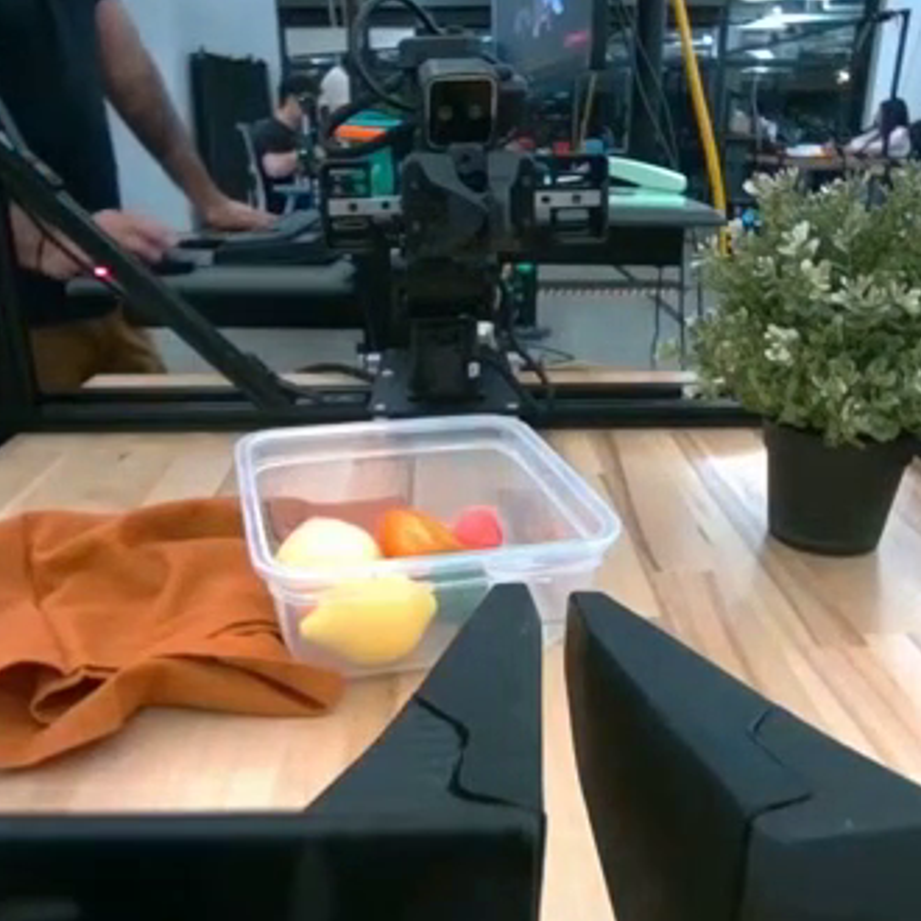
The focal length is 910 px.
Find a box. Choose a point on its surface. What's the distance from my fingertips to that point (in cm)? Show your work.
Where the fingertips would meet: pixel (531, 629), depth ≈ 10.9 cm
Box: pixel (436, 464), depth ≈ 53.9 cm
Ahead = object depth - fingertip depth = 53.9 - 10.9 = 43.0 cm
Right of the fingertips ≈ -1.5 cm
Down from the fingertips ≈ -2.4 cm
Straight-line distance = √(ahead² + right² + down²) = √(43.0² + (-1.5)² + (-2.4)²) = 43.1 cm
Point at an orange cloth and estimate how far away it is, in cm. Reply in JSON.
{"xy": [76, 618], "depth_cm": 43.8}
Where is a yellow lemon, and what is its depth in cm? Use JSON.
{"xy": [369, 620], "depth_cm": 39.2}
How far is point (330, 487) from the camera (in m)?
0.524
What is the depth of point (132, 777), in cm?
35.4
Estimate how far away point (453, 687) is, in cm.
7.8
